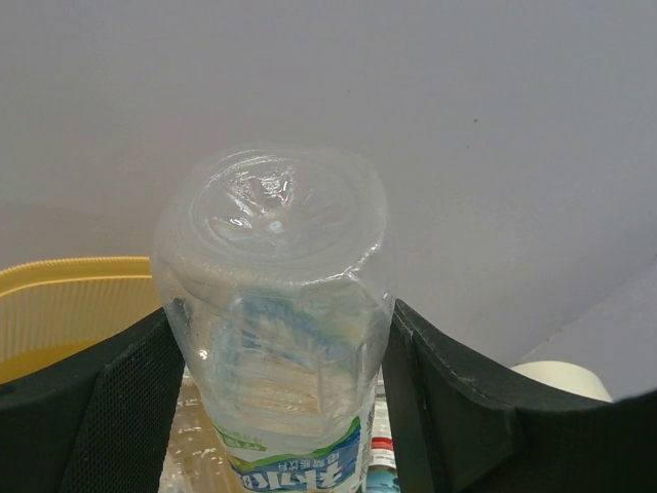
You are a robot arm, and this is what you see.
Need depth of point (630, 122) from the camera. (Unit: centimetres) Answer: 50.6 centimetres or so.
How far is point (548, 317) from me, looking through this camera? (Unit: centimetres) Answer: It's about 88.0 centimetres away.
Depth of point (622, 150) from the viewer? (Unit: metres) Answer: 0.541 metres.
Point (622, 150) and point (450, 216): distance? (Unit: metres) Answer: Looks like 0.219 metres.
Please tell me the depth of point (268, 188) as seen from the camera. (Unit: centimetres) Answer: The depth is 14.9 centimetres.
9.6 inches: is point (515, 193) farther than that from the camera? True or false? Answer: true
